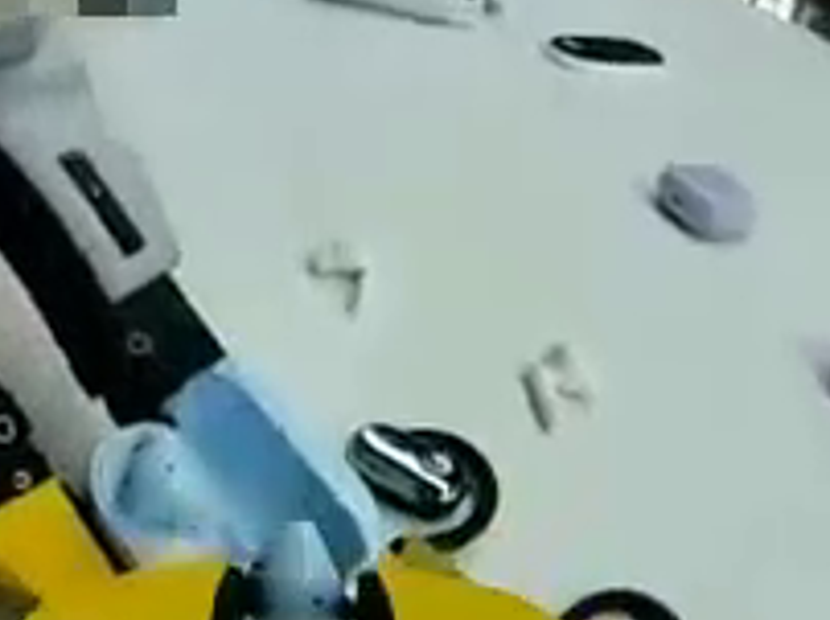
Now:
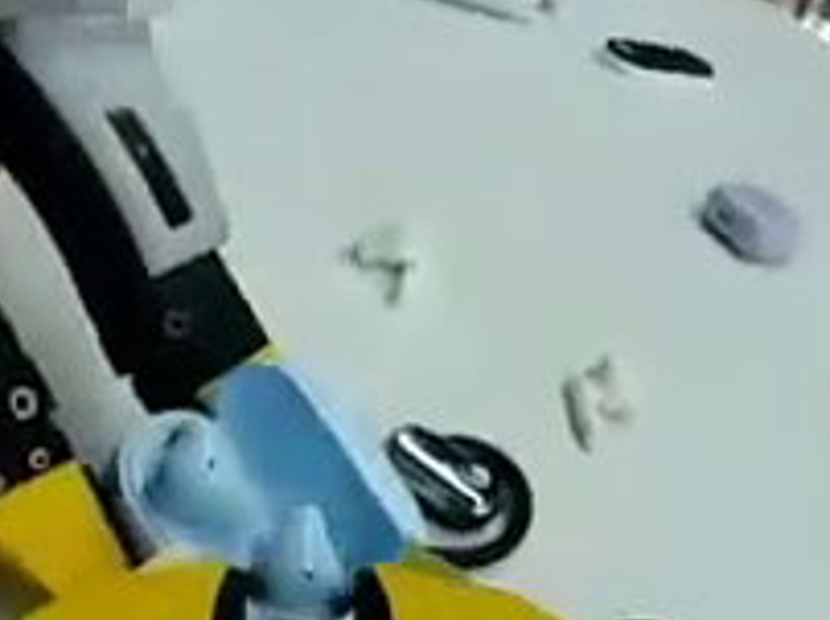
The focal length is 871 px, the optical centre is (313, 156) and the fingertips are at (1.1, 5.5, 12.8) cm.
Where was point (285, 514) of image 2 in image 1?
[277, 526]
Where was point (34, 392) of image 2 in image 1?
[12, 418]
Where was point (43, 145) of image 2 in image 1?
[2, 191]
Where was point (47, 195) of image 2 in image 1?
[9, 237]
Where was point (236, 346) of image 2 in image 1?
[192, 360]
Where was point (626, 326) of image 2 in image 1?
[580, 311]
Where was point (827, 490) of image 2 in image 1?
[795, 449]
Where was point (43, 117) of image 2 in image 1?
out of view
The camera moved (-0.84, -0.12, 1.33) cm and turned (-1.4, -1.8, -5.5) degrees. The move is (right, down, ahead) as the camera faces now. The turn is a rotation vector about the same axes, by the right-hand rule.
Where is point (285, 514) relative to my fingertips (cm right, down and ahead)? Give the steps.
In image 1: (277, 526)
Lens distortion: too large to triangulate
Depth by eye ≈ 13.9 cm
Right of the camera ≈ -0.5 cm
Down from the camera ≈ 6.1 cm
From the fingertips = (right, down, depth) - fingertips = (-0.5, 6.1, 13.9) - (1.1, 5.5, 12.8) = (-1.6, 0.6, 1.1) cm
Is that point where the fingertips would close? maybe
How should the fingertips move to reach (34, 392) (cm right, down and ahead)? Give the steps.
In image 1: (12, 418)
Lens distortion: too large to triangulate
Depth by eye ≈ 14.0 cm
Right of the camera ≈ -4.8 cm
Down from the camera ≈ 4.0 cm
From the fingertips = (right, down, depth) - fingertips = (-4.8, 4.0, 14.0) - (1.1, 5.5, 12.8) = (-5.9, -1.5, 1.2) cm
Is that point where the fingertips would close? no
